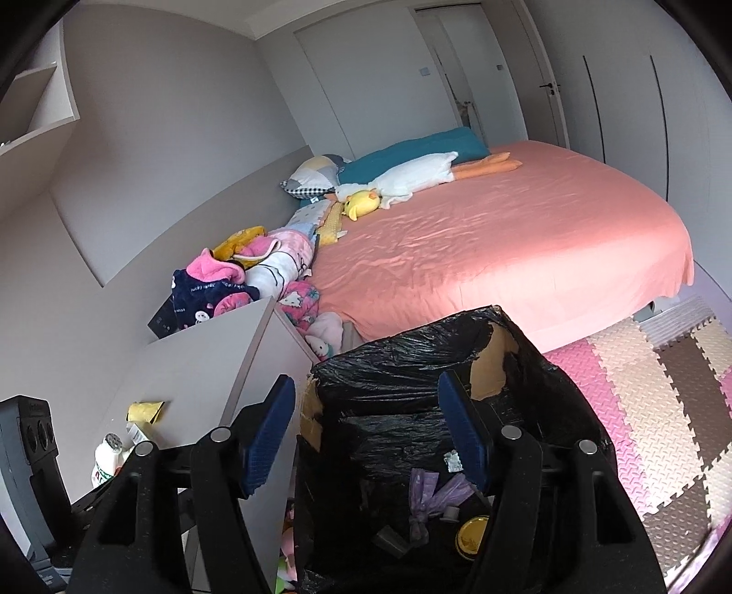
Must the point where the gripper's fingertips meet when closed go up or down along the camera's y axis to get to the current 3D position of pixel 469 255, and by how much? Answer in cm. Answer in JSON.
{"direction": "up", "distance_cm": 20.6}

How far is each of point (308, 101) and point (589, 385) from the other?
10.282 ft

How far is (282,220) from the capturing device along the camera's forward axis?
1667mm

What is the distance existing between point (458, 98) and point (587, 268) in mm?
3757

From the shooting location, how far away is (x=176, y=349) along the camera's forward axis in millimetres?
505

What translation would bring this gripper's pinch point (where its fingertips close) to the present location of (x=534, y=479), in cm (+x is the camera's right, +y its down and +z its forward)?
(4.2, 0.7, -7.7)

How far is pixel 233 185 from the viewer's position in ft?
3.970

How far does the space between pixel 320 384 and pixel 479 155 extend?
5.646 feet

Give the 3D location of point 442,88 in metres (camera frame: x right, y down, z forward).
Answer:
(0.772, -2.255, 2.151)

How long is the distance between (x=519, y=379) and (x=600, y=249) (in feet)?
2.139

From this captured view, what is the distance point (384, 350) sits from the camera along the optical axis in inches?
16.91

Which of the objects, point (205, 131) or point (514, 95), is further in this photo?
point (514, 95)

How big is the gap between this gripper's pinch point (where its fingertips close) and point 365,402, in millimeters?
362

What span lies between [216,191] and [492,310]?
1.254m

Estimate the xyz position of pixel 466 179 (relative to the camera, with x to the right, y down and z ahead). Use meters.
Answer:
(0.548, -0.711, 1.369)

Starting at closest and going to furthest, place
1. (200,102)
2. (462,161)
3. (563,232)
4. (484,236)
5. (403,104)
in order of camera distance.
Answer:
1. (563,232)
2. (484,236)
3. (200,102)
4. (462,161)
5. (403,104)

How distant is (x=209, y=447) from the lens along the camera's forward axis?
0.214 feet

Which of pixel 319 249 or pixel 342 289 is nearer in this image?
pixel 342 289

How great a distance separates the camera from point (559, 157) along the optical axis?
1190mm

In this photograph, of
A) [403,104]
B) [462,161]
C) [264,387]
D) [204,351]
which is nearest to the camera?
[264,387]

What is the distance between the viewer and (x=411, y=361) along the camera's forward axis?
0.425 metres

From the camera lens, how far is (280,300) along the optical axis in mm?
876

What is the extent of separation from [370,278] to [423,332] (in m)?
0.576

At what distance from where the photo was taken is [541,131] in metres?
2.045

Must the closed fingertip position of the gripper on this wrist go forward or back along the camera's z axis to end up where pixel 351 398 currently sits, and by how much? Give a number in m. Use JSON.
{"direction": "forward", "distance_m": 0.330}

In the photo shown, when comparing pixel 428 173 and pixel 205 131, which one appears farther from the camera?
pixel 428 173

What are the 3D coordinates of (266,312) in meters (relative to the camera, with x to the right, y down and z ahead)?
(-0.176, 0.008, 0.471)
